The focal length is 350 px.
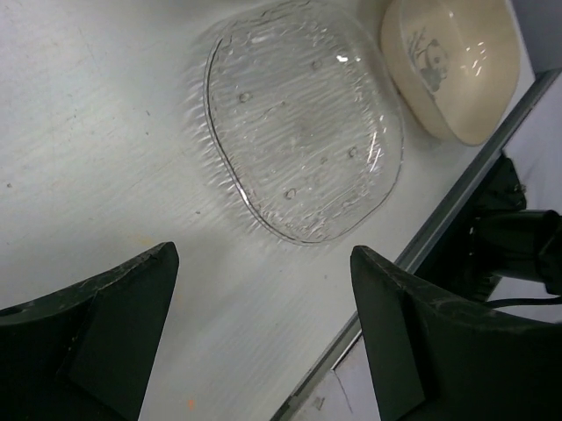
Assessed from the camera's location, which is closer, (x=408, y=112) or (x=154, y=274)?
(x=154, y=274)

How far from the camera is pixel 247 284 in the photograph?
8.21 inches

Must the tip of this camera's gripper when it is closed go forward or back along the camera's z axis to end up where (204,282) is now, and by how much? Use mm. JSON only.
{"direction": "forward", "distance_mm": 45}

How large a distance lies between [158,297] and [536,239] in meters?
0.288

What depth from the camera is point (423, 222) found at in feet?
0.977

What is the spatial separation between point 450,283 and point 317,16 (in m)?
0.250

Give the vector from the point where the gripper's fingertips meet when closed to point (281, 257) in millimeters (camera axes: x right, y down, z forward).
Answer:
(10, 11, 72)

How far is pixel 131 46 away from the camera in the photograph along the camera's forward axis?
17.1 centimetres

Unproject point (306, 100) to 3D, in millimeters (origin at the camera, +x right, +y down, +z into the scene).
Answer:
(21, -76, 229)

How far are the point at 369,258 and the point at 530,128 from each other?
1.293 ft

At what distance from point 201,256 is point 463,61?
29.6cm

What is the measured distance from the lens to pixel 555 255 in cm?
25.3

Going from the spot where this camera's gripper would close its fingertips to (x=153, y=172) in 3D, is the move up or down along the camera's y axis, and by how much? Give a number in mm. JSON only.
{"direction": "up", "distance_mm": 38}

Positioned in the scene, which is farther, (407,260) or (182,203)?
(407,260)

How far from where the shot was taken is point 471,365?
57 millimetres

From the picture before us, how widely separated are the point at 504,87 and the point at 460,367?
1.073 feet

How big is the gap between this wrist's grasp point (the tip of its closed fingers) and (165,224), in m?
0.063

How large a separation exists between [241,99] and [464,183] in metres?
0.238

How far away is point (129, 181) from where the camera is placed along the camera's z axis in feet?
0.564

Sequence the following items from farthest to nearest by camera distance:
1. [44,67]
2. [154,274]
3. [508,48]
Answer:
[508,48]
[44,67]
[154,274]

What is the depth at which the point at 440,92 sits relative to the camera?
30.2 cm

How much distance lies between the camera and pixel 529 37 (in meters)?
0.431

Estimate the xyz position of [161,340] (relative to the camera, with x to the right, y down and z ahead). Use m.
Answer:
(-0.060, 0.068, 0.182)

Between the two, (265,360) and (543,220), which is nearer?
(265,360)

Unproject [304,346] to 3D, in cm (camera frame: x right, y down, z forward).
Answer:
(2.0, 8.9, 23.2)

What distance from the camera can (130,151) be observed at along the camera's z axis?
17.2 cm

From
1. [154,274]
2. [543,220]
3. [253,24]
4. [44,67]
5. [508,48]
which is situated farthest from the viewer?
[508,48]
